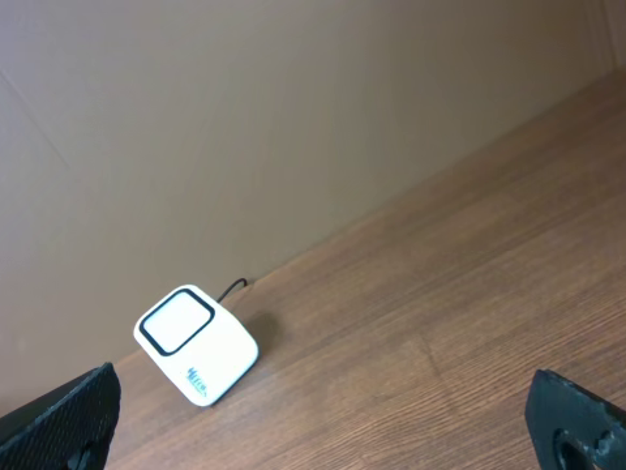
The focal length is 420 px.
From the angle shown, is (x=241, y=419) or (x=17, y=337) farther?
(x=17, y=337)

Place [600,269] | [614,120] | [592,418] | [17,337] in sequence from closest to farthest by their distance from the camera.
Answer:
1. [592,418]
2. [600,269]
3. [614,120]
4. [17,337]

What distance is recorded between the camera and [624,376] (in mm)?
246

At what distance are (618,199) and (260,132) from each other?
1.365 ft

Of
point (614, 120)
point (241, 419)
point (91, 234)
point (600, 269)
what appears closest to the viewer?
point (600, 269)

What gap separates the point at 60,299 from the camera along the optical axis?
631mm

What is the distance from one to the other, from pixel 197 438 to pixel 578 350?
1.119 ft

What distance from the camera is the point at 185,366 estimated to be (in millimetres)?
431

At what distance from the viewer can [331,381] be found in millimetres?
378

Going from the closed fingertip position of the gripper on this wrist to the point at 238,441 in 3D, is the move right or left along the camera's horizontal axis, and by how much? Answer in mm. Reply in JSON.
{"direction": "left", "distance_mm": 69}

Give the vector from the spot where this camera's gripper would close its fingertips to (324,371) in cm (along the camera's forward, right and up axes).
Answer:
(30.1, 0.9, -9.3)

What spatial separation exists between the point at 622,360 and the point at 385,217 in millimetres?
368

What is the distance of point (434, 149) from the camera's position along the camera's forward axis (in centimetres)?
61.4

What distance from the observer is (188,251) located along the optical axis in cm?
62.6

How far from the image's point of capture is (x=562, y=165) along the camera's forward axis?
1.535ft

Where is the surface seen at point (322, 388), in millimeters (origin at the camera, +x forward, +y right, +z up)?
(376, 9, -136)

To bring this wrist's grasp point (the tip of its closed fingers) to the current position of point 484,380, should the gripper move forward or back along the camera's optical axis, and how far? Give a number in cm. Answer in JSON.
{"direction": "forward", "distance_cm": 20.0}

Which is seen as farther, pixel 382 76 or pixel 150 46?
pixel 382 76

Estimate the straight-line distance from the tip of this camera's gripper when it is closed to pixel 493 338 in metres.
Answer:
0.27

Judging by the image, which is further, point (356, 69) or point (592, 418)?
point (356, 69)

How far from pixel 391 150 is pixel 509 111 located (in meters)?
0.18

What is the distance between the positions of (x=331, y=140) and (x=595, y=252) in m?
0.36

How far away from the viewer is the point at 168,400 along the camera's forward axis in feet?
1.63

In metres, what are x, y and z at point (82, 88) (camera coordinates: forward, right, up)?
(0.526, -0.285, 0.182)

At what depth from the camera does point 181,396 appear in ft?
1.61

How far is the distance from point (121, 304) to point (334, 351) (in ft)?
1.28

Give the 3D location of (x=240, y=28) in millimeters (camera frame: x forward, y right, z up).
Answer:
(523, -89, 256)
